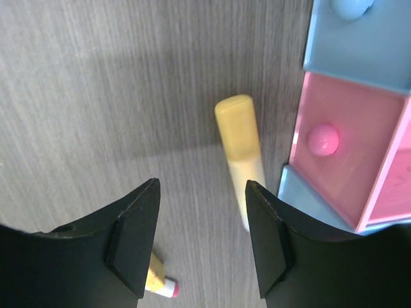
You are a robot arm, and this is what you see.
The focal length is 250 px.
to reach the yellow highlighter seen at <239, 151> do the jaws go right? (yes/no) yes
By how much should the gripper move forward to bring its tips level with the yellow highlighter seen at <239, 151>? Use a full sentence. The forward distance from the fingertips along the gripper's axis to the yellow highlighter seen at <239, 151> is 2.4 centimetres.
